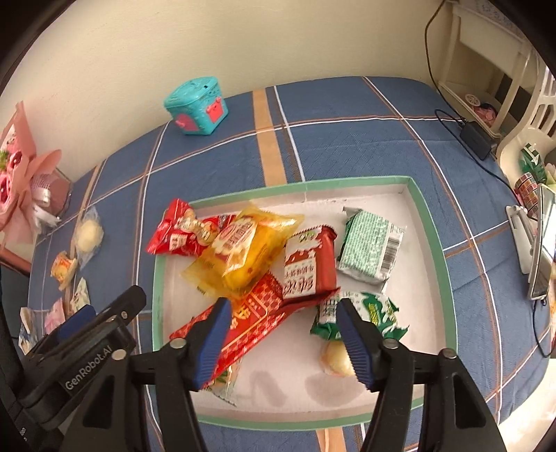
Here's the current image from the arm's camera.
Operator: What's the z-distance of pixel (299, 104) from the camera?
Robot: 0.305 m
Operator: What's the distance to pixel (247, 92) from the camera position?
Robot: 0.354 m
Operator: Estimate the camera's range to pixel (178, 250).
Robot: 0.208 m
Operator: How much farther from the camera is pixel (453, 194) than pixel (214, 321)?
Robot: 0.125 m
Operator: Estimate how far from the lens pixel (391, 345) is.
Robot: 0.069 m
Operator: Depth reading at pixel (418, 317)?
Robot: 0.173 m
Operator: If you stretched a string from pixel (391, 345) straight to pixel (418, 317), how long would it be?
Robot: 0.143 m
